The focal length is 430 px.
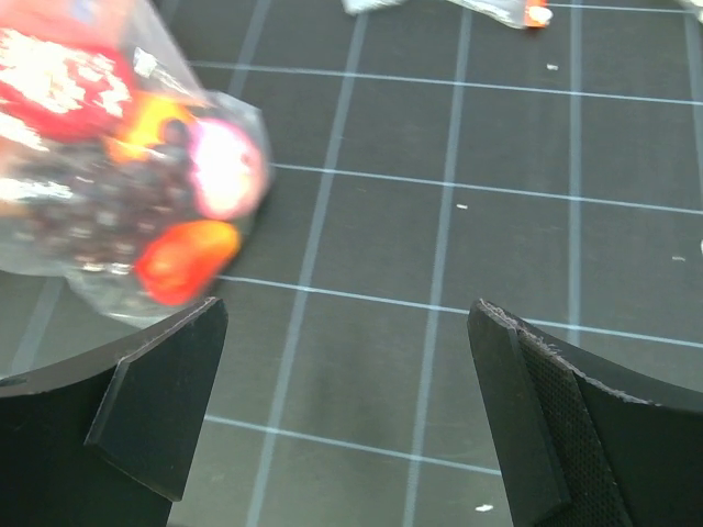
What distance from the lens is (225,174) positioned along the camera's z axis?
0.314 m

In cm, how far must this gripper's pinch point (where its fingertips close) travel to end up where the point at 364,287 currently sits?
19.2

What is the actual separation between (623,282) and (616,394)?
0.303 m

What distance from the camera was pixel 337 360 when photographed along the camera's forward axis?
323 millimetres

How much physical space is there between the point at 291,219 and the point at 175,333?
0.264 meters

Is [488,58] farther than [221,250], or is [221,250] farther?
[488,58]

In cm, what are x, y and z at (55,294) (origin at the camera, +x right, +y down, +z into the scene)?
(-24.9, 2.7, 35.6)

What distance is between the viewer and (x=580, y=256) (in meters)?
0.336

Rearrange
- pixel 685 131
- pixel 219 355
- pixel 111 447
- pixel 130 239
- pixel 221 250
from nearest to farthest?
pixel 111 447 < pixel 219 355 < pixel 130 239 < pixel 221 250 < pixel 685 131

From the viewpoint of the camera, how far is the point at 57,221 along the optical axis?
25.9 centimetres

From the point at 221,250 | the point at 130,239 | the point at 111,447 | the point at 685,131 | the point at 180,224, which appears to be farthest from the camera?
the point at 685,131

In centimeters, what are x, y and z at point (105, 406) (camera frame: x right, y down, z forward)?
(-4.5, 2.6, 7.8)

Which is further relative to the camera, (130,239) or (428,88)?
(428,88)

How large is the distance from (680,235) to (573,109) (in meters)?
0.139

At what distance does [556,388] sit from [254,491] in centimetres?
27.2

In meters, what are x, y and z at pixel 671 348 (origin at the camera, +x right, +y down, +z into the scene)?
(0.231, 0.062, 0.309)

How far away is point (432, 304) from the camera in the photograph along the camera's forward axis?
1.089ft

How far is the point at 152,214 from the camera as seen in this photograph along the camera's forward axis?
289 millimetres

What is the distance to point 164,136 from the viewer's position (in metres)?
0.290

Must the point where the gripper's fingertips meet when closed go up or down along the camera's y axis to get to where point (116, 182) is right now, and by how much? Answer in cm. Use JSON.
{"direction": "up", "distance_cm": 6.9}

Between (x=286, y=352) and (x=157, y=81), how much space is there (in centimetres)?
21.2

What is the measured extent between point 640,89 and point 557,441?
417mm

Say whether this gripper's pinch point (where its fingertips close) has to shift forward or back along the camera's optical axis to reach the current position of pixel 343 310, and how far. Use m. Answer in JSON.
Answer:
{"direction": "forward", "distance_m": 0.186}

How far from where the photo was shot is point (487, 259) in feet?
1.118

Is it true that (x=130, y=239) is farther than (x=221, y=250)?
No

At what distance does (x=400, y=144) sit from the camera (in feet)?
1.253

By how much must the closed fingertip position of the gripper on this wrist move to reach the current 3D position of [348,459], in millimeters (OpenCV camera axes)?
(0, 119, 150)
